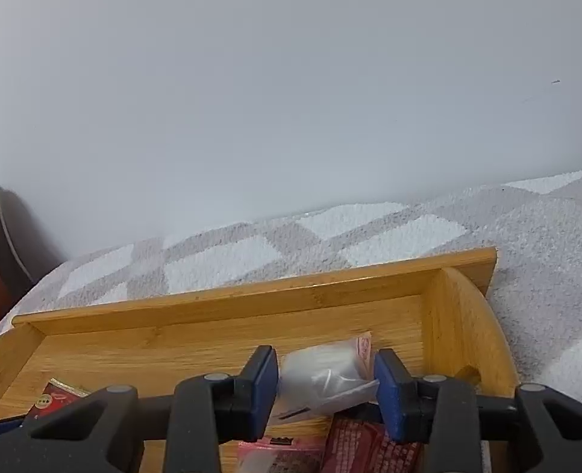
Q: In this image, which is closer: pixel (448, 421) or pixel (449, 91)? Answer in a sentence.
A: Pixel (448, 421) sits closer.
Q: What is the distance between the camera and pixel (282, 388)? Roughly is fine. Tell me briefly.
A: About 14 cm.
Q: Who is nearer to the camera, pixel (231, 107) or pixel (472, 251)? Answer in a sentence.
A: Pixel (472, 251) is in front.
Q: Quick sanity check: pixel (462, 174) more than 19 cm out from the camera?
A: yes
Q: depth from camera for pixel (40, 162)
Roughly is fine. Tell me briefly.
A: Roughly 52 cm from the viewpoint.
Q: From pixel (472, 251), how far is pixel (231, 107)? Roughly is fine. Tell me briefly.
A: Somewhere around 29 cm.
